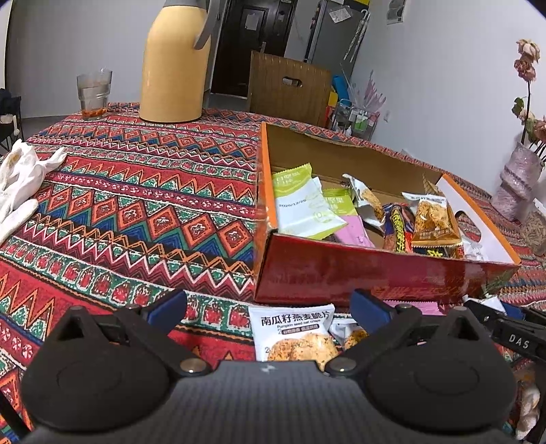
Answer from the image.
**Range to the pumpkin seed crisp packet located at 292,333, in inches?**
The depth of the pumpkin seed crisp packet located at 292,333 is 6.2 in.

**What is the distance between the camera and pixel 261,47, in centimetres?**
Pixel 261,47 appears at a camera distance of 371.3 cm.

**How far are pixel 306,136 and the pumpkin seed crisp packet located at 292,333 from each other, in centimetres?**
The distance of pixel 306,136 from the pumpkin seed crisp packet located at 292,333 is about 25.9 cm.

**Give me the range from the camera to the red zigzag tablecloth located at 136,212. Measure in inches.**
Along the camera's viewing axis, the red zigzag tablecloth located at 136,212 is 9.1 in out.

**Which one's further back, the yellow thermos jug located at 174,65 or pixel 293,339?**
For the yellow thermos jug located at 174,65 versus pixel 293,339, the deeper object is the yellow thermos jug located at 174,65.

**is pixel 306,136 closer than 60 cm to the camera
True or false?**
true

